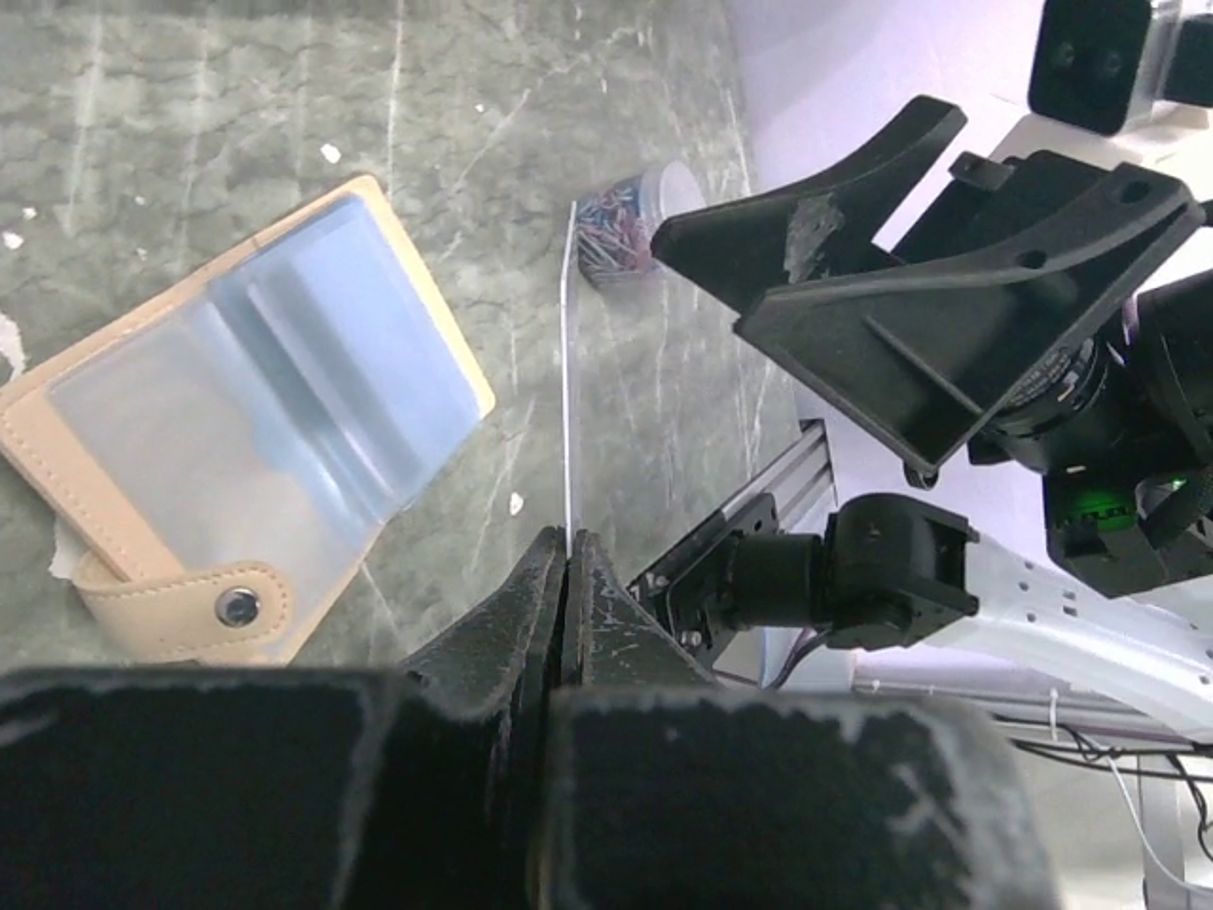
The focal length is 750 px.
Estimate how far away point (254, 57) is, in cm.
24.2
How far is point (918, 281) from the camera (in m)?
0.200
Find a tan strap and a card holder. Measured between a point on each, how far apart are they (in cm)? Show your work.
Tan strap: pixel (165, 620), depth ~ 17.6 cm
Card holder: pixel (230, 444), depth ~ 21.3 cm
Gap in the image plane ~ 4.3 cm
Depth gap = 21.3 - 17.6 = 3.7 cm
Total distance = sqrt(gap in the image plane**2 + depth gap**2) = sqrt(4.3**2 + 3.7**2) = 5.7 cm
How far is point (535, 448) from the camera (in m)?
0.353
